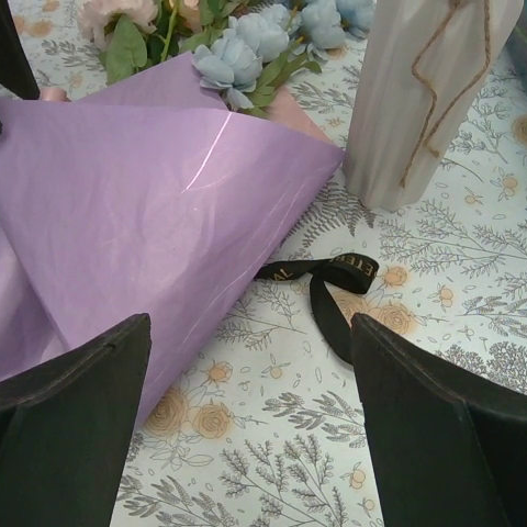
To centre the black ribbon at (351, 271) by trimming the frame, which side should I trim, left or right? left
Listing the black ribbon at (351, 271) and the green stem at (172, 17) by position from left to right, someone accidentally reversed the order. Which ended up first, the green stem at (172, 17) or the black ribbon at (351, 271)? the black ribbon
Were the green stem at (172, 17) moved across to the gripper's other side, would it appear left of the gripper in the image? no
